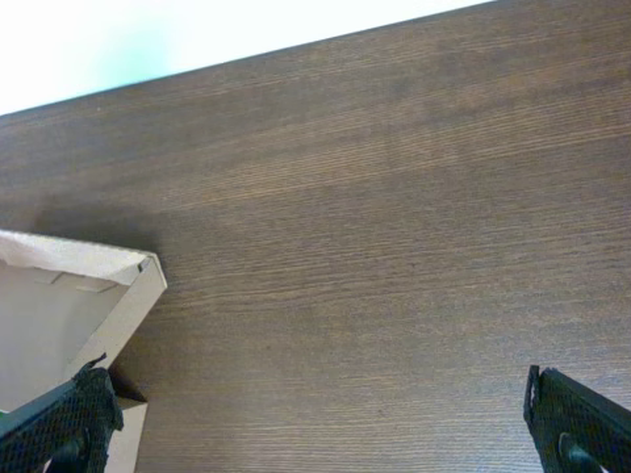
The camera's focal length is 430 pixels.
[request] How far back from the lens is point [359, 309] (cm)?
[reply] 35.8 centimetres from the camera.
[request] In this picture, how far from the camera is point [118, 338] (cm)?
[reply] Depth: 33.7 centimetres.
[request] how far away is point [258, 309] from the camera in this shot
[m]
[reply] Around 0.380 metres.
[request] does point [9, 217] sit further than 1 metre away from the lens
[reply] no
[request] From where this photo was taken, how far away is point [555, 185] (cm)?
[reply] It's roughly 33.9 centimetres from the lens.
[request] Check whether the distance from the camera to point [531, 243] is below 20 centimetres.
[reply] no
